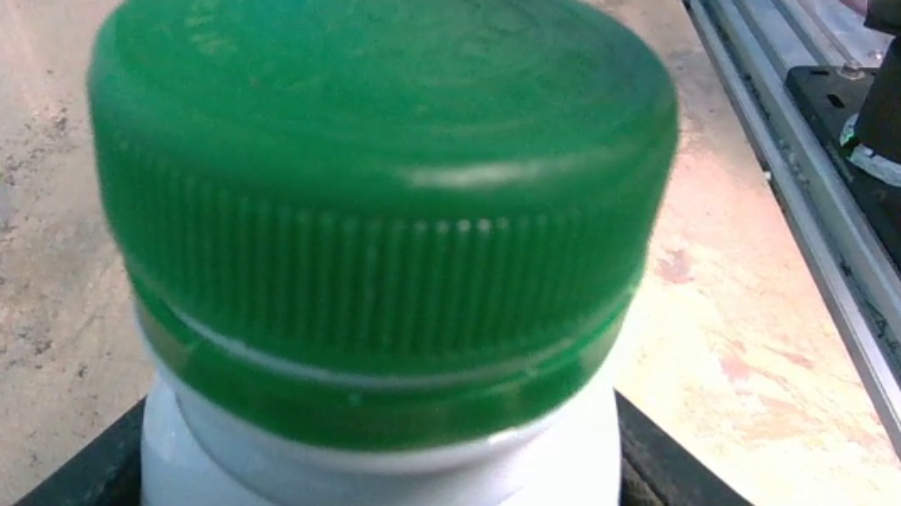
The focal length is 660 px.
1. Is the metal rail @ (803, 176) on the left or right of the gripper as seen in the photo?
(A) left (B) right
B
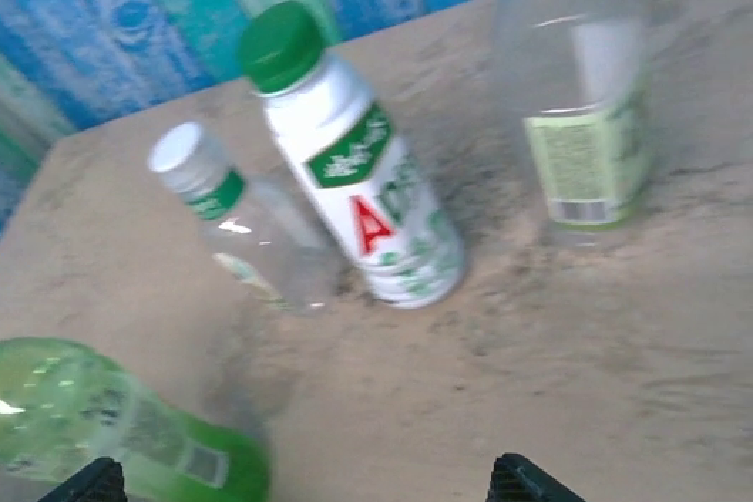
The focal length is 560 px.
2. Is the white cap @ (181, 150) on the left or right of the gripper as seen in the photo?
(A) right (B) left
B
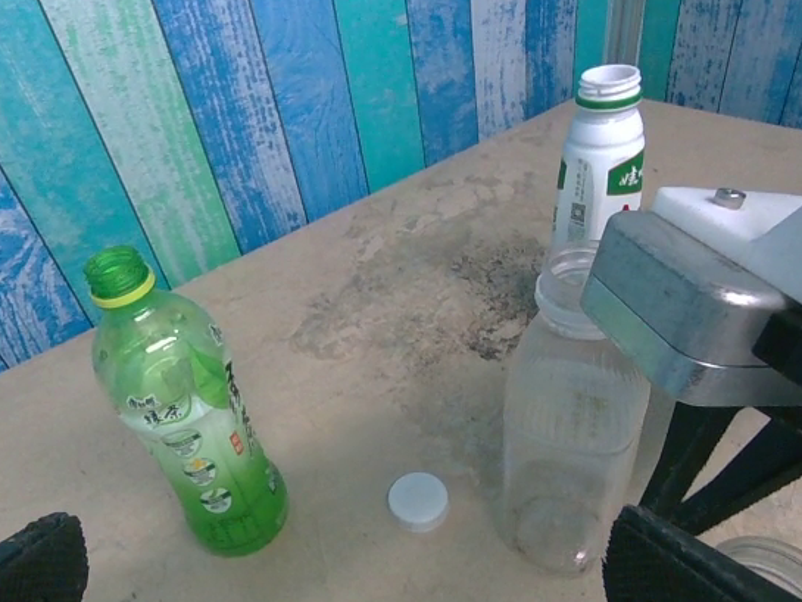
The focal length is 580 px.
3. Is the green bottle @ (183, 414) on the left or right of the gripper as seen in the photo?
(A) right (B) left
B
